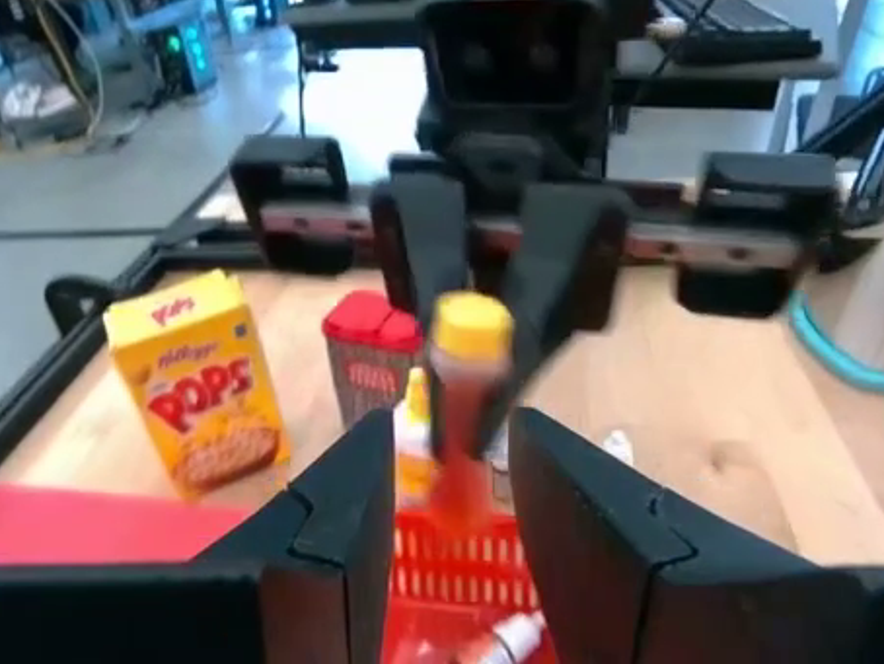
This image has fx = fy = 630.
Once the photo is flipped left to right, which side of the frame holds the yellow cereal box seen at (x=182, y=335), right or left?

right

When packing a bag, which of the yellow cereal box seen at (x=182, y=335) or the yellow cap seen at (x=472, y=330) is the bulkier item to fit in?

the yellow cereal box

